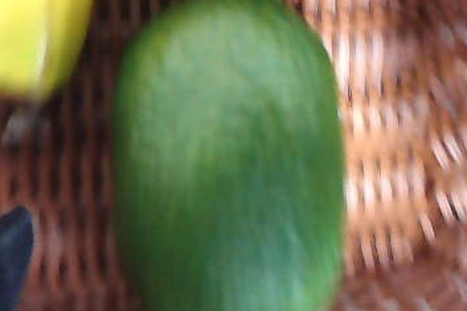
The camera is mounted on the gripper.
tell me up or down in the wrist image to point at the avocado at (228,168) Up, toward the avocado at (228,168).
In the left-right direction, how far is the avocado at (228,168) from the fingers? Close to 0.7 centimeters to the left.
